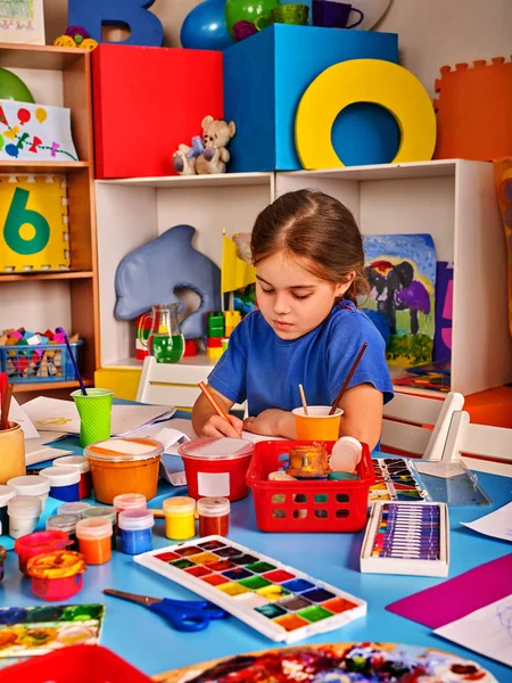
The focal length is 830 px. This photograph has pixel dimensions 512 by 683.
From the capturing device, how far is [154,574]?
0.95m

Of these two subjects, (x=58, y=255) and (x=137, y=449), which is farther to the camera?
(x=58, y=255)

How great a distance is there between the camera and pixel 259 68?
2607mm

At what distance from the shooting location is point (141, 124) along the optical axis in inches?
112

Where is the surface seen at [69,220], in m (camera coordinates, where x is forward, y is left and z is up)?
(3.09, 0.70, 0.45)

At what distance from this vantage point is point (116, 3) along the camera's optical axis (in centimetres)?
289

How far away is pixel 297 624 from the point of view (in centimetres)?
80

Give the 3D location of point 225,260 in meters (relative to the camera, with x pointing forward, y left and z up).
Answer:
(2.94, 0.11, 0.29)

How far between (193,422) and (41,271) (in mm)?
1596

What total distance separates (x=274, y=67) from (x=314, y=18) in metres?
0.29

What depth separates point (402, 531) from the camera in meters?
1.03

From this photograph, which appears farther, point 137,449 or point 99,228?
point 99,228

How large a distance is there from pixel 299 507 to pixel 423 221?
5.92ft

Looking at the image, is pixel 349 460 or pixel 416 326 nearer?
pixel 349 460

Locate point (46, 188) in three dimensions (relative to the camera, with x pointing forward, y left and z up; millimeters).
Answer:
(3055, 775, 565)

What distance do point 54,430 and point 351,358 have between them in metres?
0.60

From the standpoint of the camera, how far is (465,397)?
2.31 m

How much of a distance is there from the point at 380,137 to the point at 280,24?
0.47 m

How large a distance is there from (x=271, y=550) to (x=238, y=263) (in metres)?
2.01

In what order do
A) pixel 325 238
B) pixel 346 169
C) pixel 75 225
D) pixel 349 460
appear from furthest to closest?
pixel 75 225 → pixel 346 169 → pixel 325 238 → pixel 349 460

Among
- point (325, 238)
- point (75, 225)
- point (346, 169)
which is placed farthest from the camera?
point (75, 225)

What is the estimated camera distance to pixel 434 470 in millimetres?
1335

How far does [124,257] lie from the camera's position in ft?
9.90
